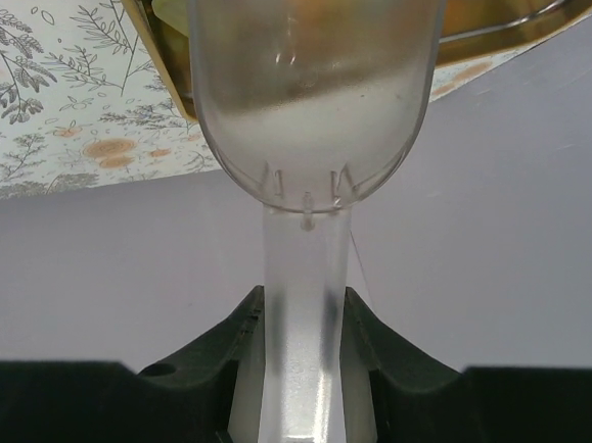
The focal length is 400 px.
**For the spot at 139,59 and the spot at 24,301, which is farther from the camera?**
The spot at 24,301

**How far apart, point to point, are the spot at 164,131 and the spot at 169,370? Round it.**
31 centimetres

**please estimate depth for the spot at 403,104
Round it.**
10 centimetres

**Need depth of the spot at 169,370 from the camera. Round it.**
4 centimetres

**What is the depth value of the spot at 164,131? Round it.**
33 centimetres

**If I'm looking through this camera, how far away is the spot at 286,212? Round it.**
11 centimetres

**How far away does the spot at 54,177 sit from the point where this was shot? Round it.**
35 centimetres

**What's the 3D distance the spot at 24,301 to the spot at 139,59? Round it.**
31 centimetres

